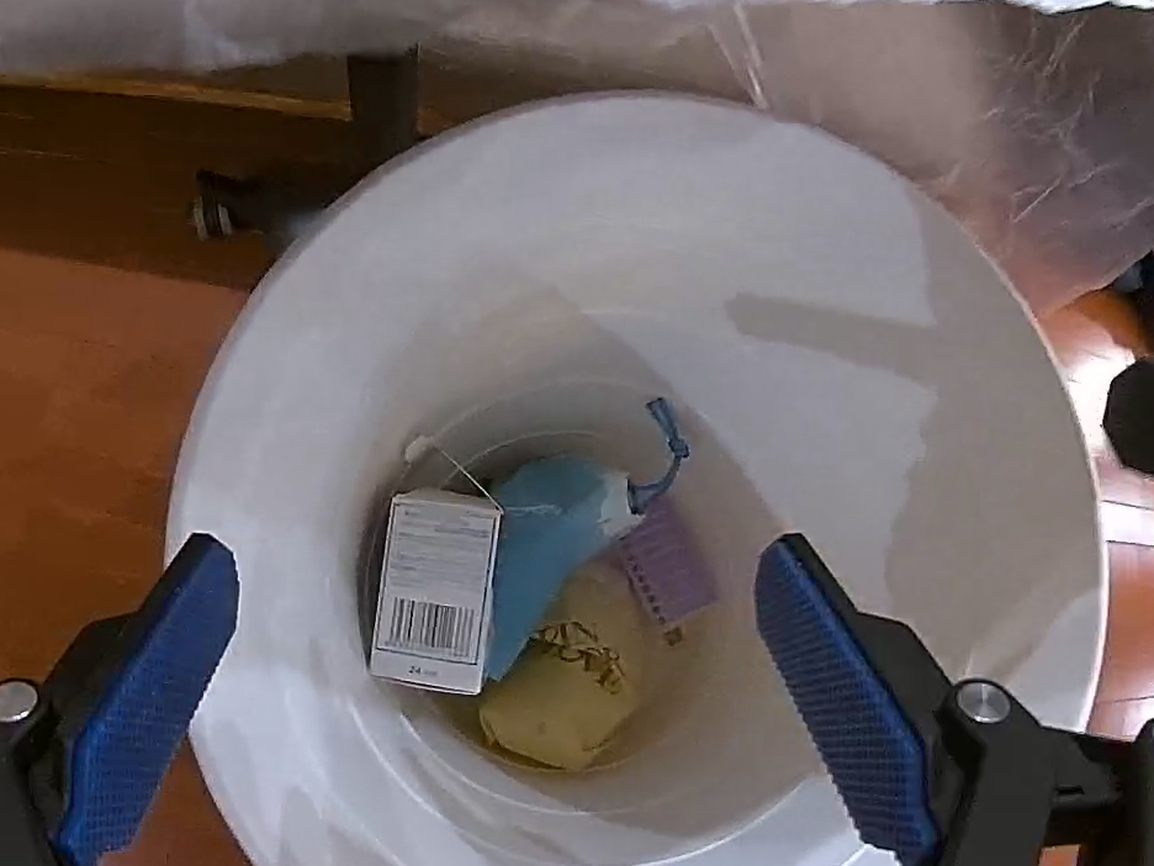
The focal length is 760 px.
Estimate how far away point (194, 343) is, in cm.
89.4
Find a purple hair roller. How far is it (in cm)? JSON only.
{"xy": [666, 568], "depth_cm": 39.4}
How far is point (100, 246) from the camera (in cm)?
92.5
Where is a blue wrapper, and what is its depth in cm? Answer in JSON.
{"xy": [549, 552], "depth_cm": 35.0}
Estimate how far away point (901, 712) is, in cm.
6.9
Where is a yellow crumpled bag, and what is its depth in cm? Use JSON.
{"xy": [572, 685], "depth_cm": 34.8}
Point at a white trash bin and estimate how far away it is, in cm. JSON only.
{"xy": [969, 317], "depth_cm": 21.7}
